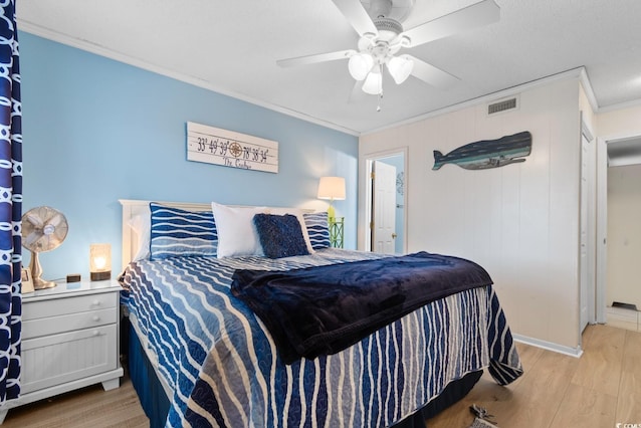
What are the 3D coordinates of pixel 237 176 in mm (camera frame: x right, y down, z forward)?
(-865, -394, 3116)

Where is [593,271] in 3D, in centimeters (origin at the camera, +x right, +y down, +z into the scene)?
(289, 61, 316)

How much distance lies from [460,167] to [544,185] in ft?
2.58

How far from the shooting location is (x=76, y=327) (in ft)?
5.85

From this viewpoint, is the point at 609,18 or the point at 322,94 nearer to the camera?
the point at 609,18

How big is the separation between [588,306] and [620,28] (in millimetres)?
2622

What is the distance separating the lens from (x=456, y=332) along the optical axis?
1.62 meters

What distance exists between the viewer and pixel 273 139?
342 centimetres

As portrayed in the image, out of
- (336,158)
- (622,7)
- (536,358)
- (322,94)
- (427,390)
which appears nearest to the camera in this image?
(427,390)

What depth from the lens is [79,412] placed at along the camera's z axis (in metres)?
1.67

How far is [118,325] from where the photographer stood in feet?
6.31

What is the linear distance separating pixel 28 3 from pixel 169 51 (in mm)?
791

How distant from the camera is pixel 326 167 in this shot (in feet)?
13.0

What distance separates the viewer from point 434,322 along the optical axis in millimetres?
1482

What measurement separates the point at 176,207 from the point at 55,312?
3.57 ft

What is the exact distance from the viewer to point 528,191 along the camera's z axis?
8.98 ft

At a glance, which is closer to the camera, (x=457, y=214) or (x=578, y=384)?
(x=578, y=384)

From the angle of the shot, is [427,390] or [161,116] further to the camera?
[161,116]

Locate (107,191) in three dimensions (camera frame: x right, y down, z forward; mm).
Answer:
(-1671, -177, 2336)

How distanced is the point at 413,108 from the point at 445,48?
118 cm

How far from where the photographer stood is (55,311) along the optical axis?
5.64 ft

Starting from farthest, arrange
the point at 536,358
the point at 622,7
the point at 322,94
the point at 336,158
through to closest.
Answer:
1. the point at 336,158
2. the point at 322,94
3. the point at 536,358
4. the point at 622,7

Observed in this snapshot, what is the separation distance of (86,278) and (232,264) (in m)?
1.22
